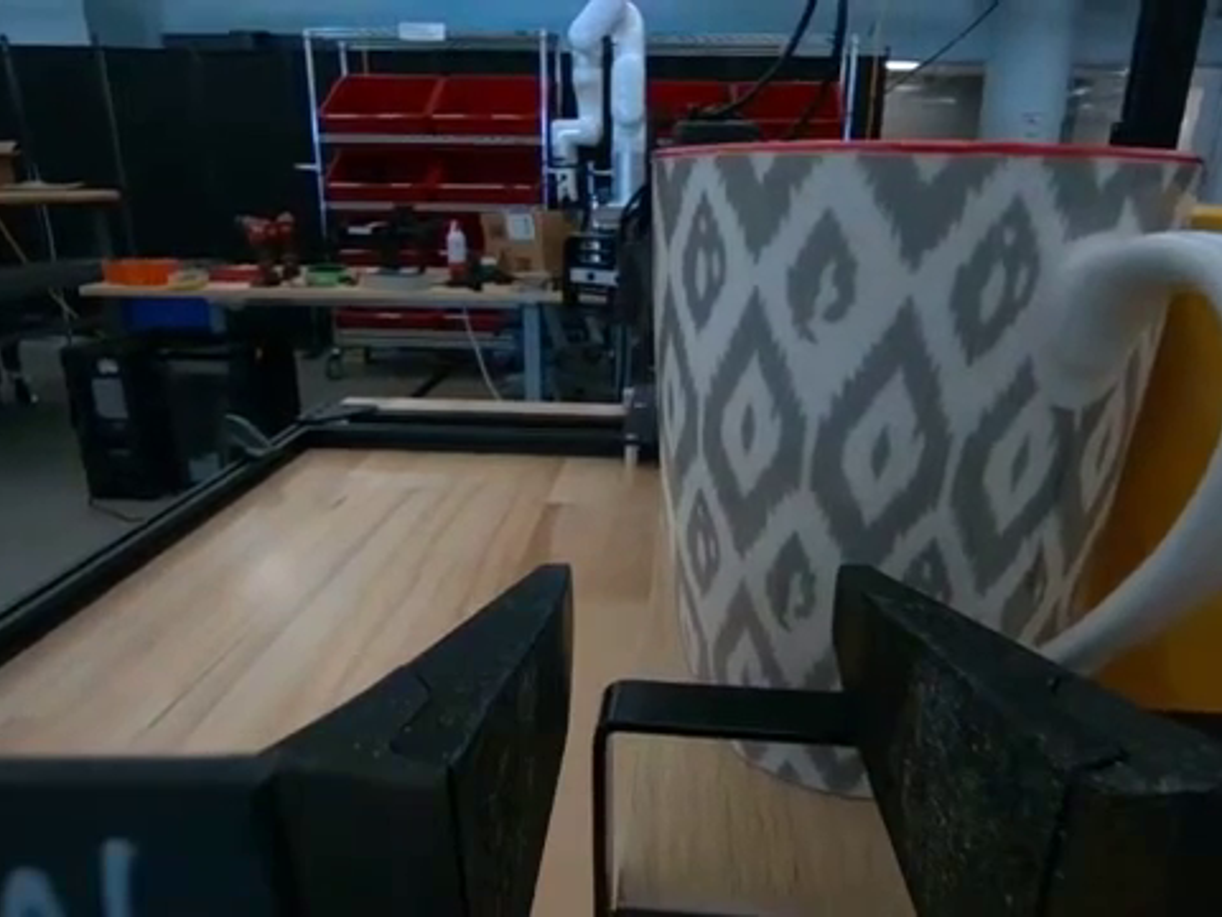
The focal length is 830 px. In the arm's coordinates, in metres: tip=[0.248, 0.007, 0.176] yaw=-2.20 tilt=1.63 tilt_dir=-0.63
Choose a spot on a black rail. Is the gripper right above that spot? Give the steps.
Black rail: at (688, 706)
Where the gripper would land: below the image
Gap right in the image ≈ -0.003 m
Gap up in the image ≈ 0.009 m
Image right, in the arm's axes = (cos(yaw), sin(yaw)) = (cos(-2.20), sin(-2.20)) = (-0.589, -0.808)
Image up, in the arm's axes = (-sin(yaw), cos(yaw)) = (0.808, -0.589)
Move = gap right · image right + gap up · image up = -0.003 · (-0.589, -0.808) + 0.009 · (0.808, -0.589) = (0.009, -0.003) m
Goal = tip + move = (0.248, 0.007) + (0.009, -0.003) = (0.257, 0.004) m
Distance to move = √(0.009² + (-0.003)²) = 0.009 m
Lined up (within 0.02 m)? 0.009 < 0.02, so yes
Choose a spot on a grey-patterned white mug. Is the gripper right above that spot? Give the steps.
Grey-patterned white mug: at (892, 406)
Where the gripper would land: below the image
Gap right in the image ≈ 0.029 m
Gap up in the image ≈ 0.028 m
Image right, in the arm's axes = (cos(yaw), sin(yaw)) = (cos(-2.20), sin(-2.20)) = (-0.589, -0.808)
Image up, in the arm's axes = (-sin(yaw), cos(yaw)) = (0.808, -0.589)
Move = gap right · image right + gap up · image up = 0.029 · (-0.589, -0.808) + 0.028 · (0.808, -0.589) = (0.006, -0.040) m
Goal = tip + move = (0.248, 0.007) + (0.006, -0.040) = (0.254, -0.033) m
Distance to move = √(0.006² + (-0.040)²) = 0.040 m
Lined up (within 0.02 m)? 0.040 ≥ 0.02, so no
